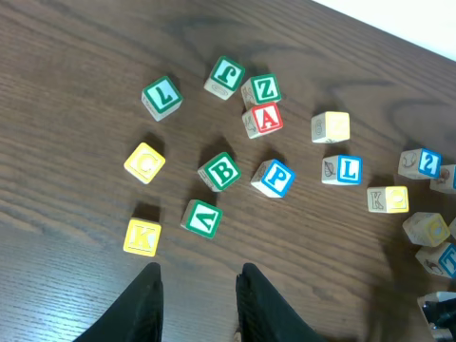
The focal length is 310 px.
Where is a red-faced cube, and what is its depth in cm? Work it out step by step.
Location: (262, 119)
Opposite edges: (245, 125), (279, 113)
Size in pixels = √((279 - 245)² + (125 - 113)²) = 36 px
Physical size ≈ 3.8 cm
Depth = focal length · physical size / size in pixels = 310 · 3.8 / 36 = 32.7 cm
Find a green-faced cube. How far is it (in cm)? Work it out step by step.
Location: (161, 96)
Opposite edges: (152, 84), (171, 112)
Size in pixels = √((171 - 152)² + (112 - 84)²) = 34 px
Physical size ≈ 3.3 cm
Depth = focal length · physical size / size in pixels = 310 · 3.3 / 34 = 30.1 cm
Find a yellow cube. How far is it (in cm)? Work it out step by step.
Location: (143, 162)
Opposite edges: (132, 153), (157, 173)
Size in pixels = √((157 - 132)² + (173 - 153)²) = 32 px
Physical size ≈ 3.1 cm
Depth = focal length · physical size / size in pixels = 310 · 3.1 / 32 = 30.0 cm
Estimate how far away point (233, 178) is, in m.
0.31
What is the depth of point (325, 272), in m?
0.36
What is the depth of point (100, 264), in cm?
30.9
